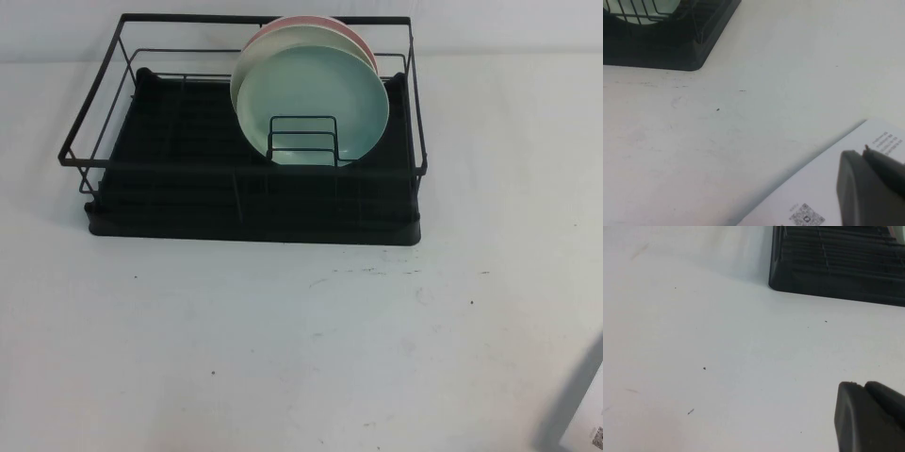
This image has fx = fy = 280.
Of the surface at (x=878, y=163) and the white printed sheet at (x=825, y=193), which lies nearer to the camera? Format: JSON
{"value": "surface at (x=878, y=163)"}
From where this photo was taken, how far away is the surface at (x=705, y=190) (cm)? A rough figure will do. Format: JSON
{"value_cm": 26}
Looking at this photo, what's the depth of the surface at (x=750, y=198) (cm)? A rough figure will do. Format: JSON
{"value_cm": 25}
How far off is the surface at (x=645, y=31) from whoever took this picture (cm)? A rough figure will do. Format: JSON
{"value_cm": 42}
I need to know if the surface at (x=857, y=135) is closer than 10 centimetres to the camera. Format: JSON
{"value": false}
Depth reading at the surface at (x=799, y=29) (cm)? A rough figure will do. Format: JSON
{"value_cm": 52}
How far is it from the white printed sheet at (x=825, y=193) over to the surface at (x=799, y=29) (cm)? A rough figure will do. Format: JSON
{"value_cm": 36}
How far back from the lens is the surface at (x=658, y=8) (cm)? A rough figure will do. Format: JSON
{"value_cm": 49}
